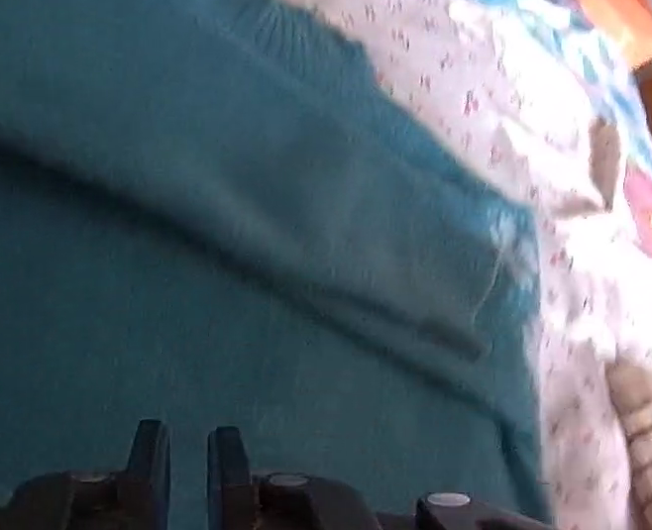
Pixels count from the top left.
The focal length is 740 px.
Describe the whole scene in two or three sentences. A teal knitted garment with a ribbed edge and a fold across it fills most of the view, resting on white fabric with a small reddish print. The dark fingers of a gripper reach in from the bottom edge. Along the right side there are bits of other things, including a blue and white patterned cloth, something pink and a bright orange patch.
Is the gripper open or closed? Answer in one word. Open
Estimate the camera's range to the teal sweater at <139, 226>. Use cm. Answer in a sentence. The teal sweater at <139, 226> sits about 27.8 centimeters away.
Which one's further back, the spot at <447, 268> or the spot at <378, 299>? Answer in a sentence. The spot at <447, 268> is farther.
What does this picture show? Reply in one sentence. A black gripper is held over a teal knitted garment lying on white fabric with a small reddish pattern.
